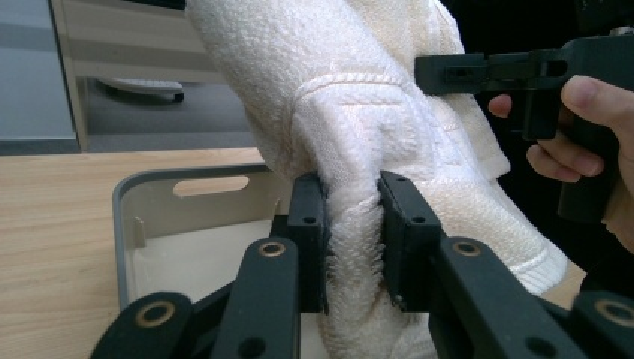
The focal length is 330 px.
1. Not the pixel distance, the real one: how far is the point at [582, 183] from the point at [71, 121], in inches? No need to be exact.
59 in
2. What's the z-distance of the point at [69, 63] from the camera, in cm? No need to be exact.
111 cm
